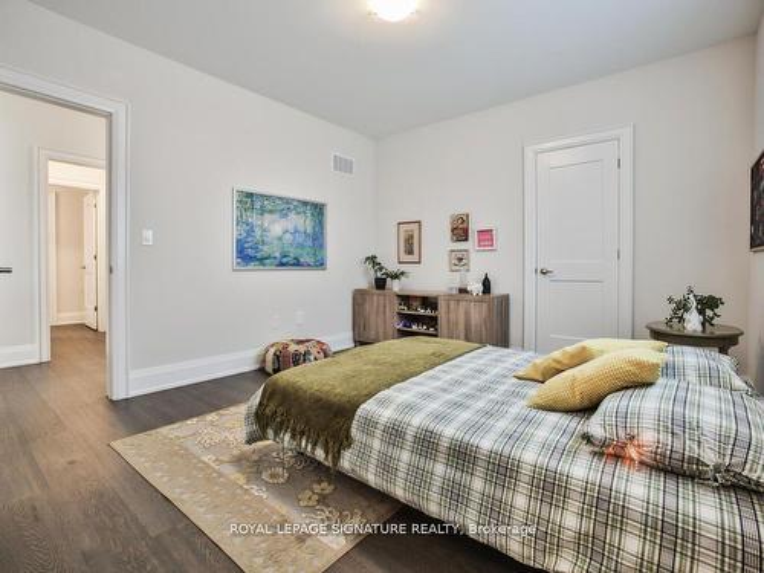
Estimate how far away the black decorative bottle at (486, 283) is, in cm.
405.5
